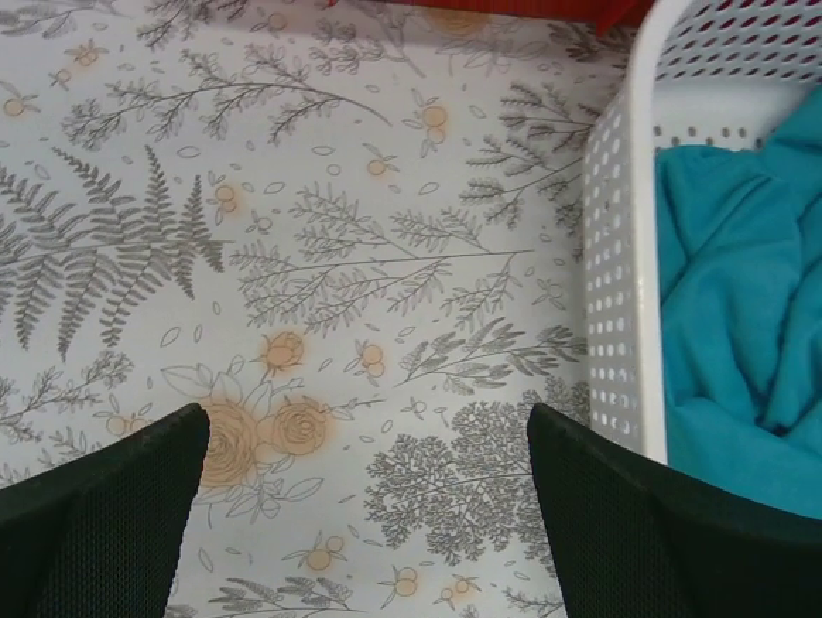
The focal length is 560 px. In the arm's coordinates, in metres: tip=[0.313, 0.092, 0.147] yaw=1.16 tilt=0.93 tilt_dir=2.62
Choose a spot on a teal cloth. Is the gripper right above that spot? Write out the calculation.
Teal cloth: at (739, 215)
Going straight down, the gripper lands at: (332, 397)
Offset right in the picture ≈ 0.211 m
Offset up in the picture ≈ 0.094 m
Picture right, in the arm's axes = (cos(yaw), sin(yaw)) = (cos(1.16), sin(1.16)) = (0.399, 0.917)
Picture up, in the arm's axes = (-sin(yaw), cos(yaw)) = (-0.917, 0.399)
Move = offset right · picture right + offset up · picture up = 0.211 · (0.399, 0.917) + 0.094 · (-0.917, 0.399) = (-0.002, 0.231) m
Target = tip + move = (0.313, 0.092) + (-0.002, 0.231) = (0.311, 0.323) m
Length of the move = √((-0.002)² + 0.231²) = 0.231 m
Lined up (within 0.02 m)? 0.231 ≥ 0.02, so no
